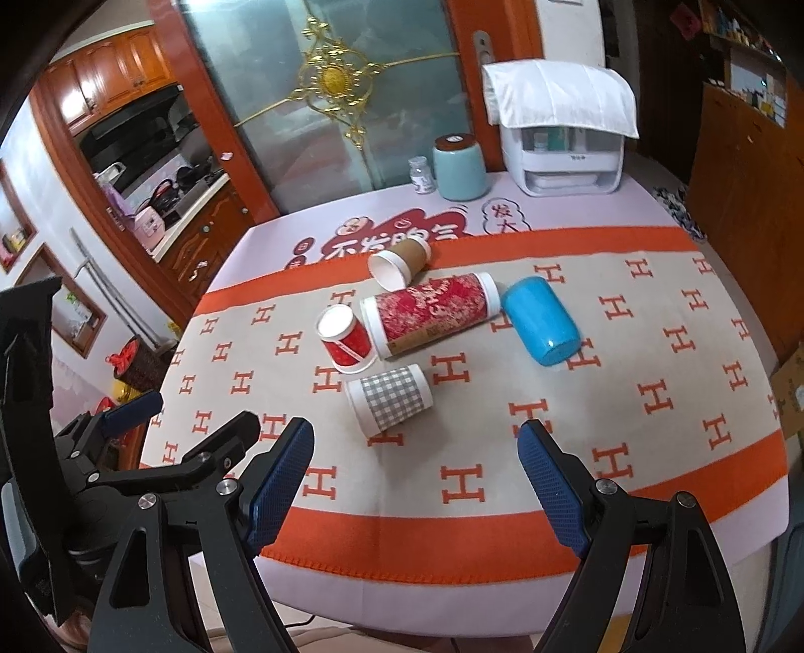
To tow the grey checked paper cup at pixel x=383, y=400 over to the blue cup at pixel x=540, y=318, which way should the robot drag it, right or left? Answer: right
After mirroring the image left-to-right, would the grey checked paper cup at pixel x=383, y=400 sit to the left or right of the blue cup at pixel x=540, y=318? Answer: right
